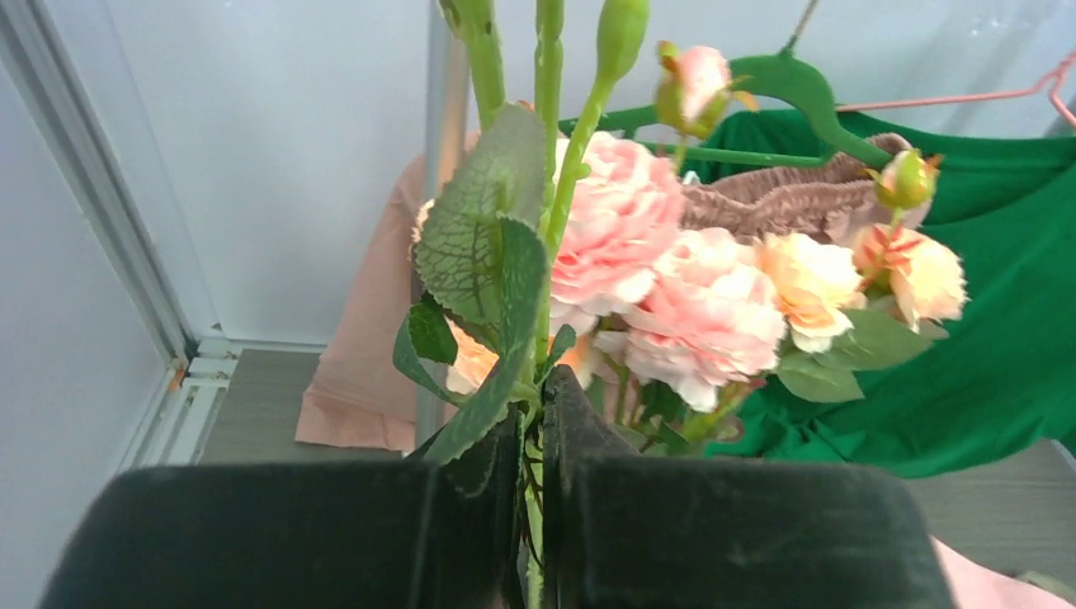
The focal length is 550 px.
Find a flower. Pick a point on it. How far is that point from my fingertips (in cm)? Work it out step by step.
Where the fingertips would meet: pixel (528, 374), depth ~ 14.9 cm
Flower: pixel (808, 267), depth ~ 27.4 cm
Ahead = object depth - fingertip depth = 27.4 - 14.9 = 12.5 cm
Right of the fingertips ~ 13.9 cm
Down from the fingertips ~ -3.8 cm
Distance = sqrt(ahead**2 + right**2 + down**2) = sqrt(12.5**2 + 13.9**2 + (-3.8)**2) = 19.1 cm
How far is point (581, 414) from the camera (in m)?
0.104
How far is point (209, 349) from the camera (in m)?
0.667
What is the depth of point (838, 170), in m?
0.387
